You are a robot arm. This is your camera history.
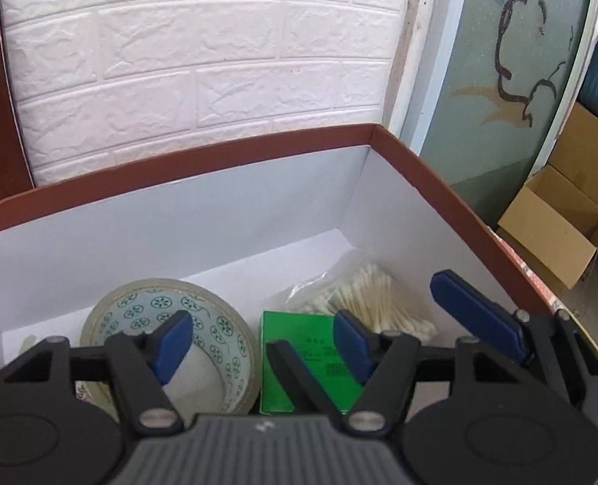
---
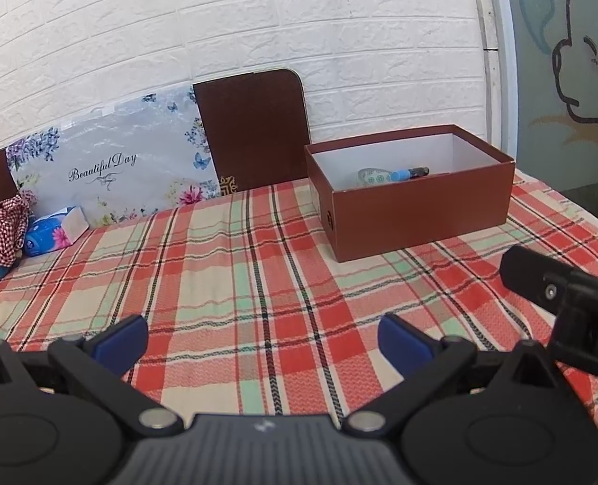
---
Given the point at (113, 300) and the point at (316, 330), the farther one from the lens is the point at (113, 300).
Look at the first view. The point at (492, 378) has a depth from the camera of 8.0 cm.
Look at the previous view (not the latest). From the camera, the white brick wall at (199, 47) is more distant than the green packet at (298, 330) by 11.0 cm.
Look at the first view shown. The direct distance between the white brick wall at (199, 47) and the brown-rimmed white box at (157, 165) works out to 20.7 cm.
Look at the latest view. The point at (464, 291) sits 36.6 cm from the camera.
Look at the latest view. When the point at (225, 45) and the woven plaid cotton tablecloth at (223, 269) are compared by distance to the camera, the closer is the woven plaid cotton tablecloth at (223, 269).
